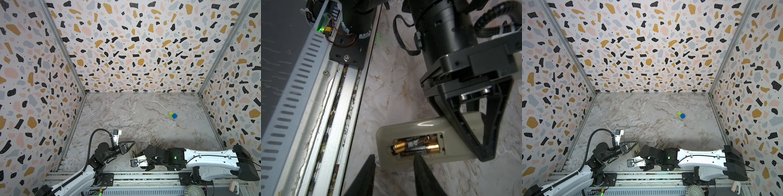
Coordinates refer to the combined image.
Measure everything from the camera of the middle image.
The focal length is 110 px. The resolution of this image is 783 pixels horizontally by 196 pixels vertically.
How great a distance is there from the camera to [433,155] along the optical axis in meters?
0.123

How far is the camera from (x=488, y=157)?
4.34 inches

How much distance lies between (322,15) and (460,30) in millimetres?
292

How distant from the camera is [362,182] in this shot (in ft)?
0.216

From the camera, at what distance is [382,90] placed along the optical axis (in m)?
0.264

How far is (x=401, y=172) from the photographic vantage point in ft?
0.769

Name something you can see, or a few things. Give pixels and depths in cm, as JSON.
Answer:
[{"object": "remote control", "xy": [410, 127], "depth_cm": 12.6}, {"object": "aluminium rail", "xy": [335, 105], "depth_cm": 22.3}]

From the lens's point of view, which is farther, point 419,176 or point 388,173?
point 388,173

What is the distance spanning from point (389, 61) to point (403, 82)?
0.063 m

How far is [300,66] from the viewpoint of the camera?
21.3 cm

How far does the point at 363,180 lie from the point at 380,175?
0.182 metres

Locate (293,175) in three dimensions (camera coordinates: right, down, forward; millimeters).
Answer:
(-152, 113, 178)

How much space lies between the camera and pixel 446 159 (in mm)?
122

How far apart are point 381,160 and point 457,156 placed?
0.086 meters

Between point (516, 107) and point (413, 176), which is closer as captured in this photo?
point (413, 176)

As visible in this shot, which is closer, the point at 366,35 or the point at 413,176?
the point at 413,176

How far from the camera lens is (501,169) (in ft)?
1.140

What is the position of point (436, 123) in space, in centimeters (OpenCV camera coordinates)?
(5.1, 2.7, 12.3)
